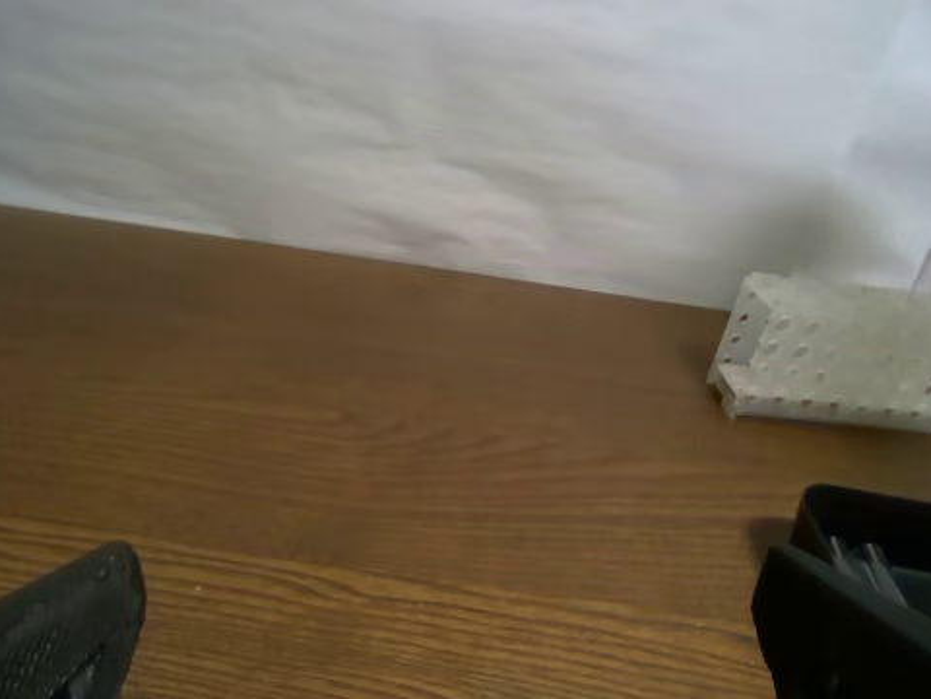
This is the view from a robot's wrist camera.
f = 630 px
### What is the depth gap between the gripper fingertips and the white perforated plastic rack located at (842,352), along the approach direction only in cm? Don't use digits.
Thirty-three centimetres

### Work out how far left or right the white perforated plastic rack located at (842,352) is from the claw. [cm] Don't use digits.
Twenty-seven centimetres right

